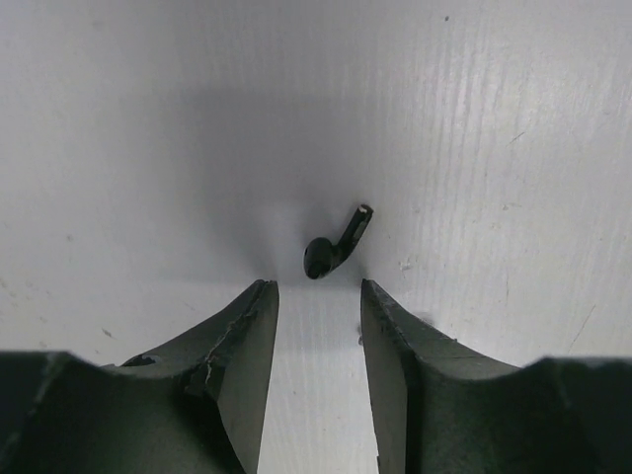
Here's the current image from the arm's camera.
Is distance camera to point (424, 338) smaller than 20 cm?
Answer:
yep
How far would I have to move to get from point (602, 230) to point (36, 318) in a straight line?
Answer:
~23.4 cm
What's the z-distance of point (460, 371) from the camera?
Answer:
~6.3 cm
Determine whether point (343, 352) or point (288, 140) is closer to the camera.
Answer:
point (288, 140)
